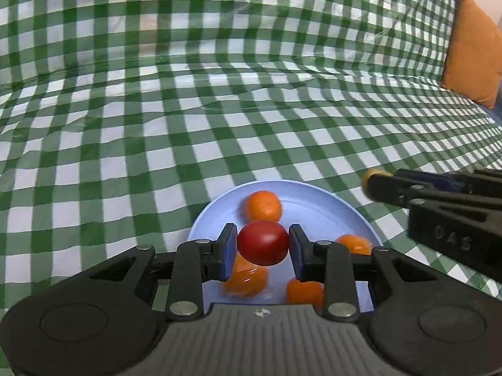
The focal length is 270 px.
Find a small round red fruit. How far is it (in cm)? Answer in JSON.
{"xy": [262, 240], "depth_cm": 13.4}
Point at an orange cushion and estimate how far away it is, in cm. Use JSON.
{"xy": [477, 48], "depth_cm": 78.1}
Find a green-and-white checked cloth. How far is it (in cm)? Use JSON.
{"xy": [168, 66], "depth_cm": 46.3}
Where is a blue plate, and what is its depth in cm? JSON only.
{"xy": [323, 214], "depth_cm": 29.8}
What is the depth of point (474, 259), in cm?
7.6
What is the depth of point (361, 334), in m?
0.050
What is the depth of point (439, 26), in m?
0.741
